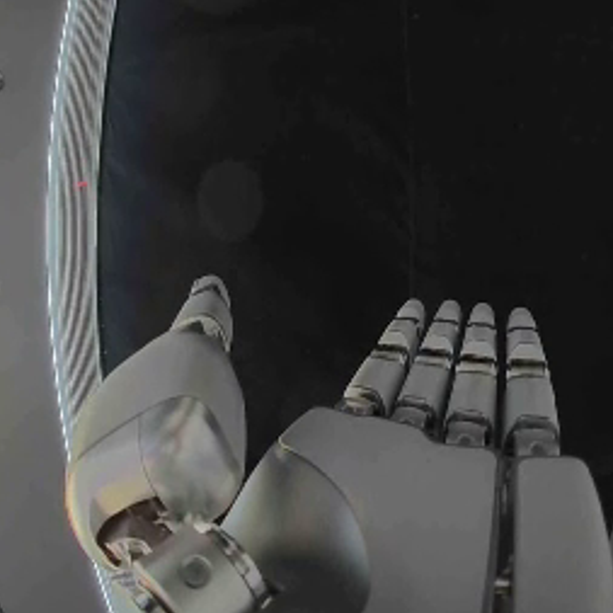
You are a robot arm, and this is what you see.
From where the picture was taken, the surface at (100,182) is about 1143 mm away.
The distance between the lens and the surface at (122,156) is 1038 mm.
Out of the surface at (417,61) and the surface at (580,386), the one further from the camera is the surface at (417,61).
